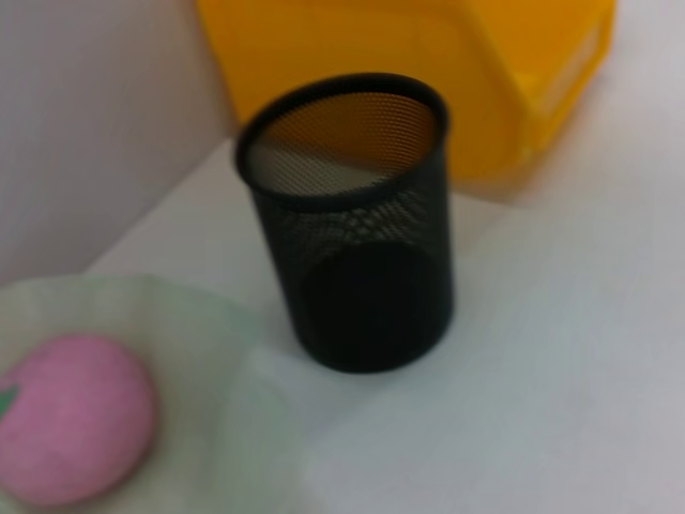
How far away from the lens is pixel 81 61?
33.8cm

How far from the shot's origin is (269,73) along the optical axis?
0.39 metres

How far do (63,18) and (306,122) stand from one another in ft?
0.47

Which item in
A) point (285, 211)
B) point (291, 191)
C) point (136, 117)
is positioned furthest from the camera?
point (136, 117)

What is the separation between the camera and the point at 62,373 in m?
0.24

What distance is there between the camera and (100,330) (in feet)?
0.92

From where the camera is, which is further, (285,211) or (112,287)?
(112,287)

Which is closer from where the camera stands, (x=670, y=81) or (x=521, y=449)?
(x=521, y=449)

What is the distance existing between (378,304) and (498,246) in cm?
9.9

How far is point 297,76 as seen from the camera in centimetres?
37.4

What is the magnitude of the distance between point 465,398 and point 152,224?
217 mm

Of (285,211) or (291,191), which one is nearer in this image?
(285,211)

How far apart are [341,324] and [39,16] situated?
0.21 metres

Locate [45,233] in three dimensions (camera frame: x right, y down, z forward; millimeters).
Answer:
(-151, -14, 344)

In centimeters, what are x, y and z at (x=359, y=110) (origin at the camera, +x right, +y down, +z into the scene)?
(1.0, -6.3, 27.6)

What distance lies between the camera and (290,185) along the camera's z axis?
279 mm

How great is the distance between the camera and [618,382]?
262 mm

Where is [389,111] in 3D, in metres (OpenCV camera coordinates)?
(0.022, -0.062, 0.271)

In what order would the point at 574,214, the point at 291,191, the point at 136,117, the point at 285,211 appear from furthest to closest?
1. the point at 136,117
2. the point at 574,214
3. the point at 291,191
4. the point at 285,211

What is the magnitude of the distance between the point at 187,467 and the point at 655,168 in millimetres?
276

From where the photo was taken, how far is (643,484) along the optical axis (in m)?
0.23

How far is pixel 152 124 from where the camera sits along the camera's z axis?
38.7cm

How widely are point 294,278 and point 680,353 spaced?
15.8cm
